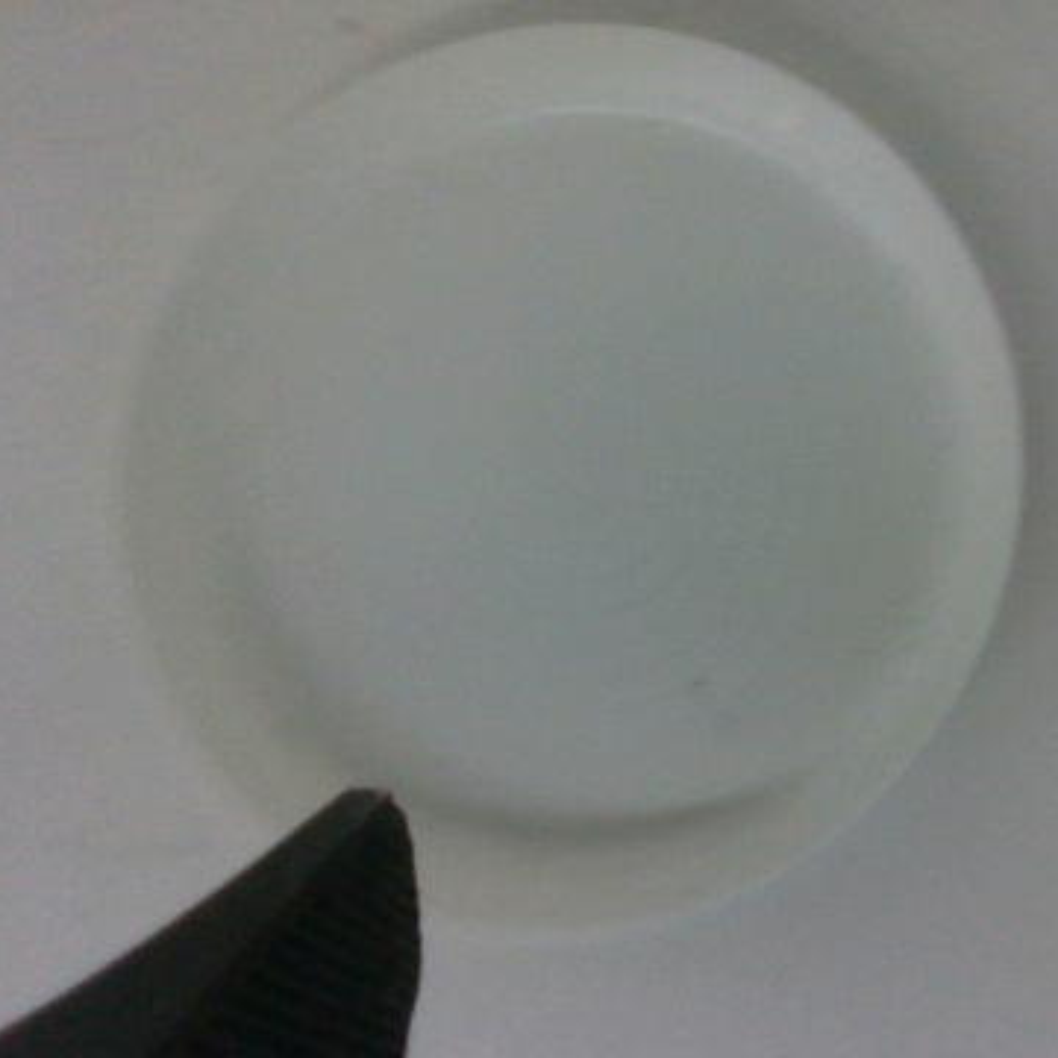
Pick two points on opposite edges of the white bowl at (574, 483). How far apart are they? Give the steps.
Real span ≈ 18.6 cm
Edges: (204, 248), (952, 705)
Span in pixels = √((952 − 204)² + (705 − 248)²) = 877 px
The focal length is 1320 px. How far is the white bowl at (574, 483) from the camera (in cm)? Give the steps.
Distance = focal length × real span / span in pixels = 1320 × 18.6 / 877 = 28.0 cm
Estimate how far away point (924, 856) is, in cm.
27.6
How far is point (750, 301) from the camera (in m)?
0.292
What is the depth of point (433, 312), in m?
0.296
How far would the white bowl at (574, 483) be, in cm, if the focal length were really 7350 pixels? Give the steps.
Distance = focal length × real span / span in pixels = 7350 × 18.6 / 877 = 155.9 cm
